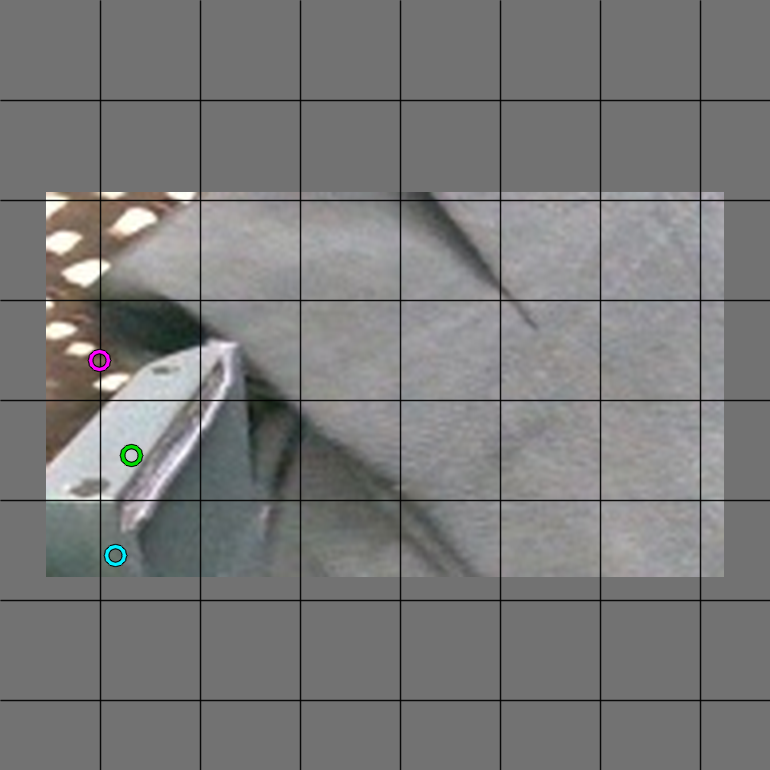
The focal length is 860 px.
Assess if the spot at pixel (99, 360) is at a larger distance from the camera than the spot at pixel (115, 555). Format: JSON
{"answer": true}
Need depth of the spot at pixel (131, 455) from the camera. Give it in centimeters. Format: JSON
{"answer_cm": 8.1}
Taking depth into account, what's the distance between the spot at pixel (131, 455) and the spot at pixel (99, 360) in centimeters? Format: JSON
{"answer_cm": 14.2}
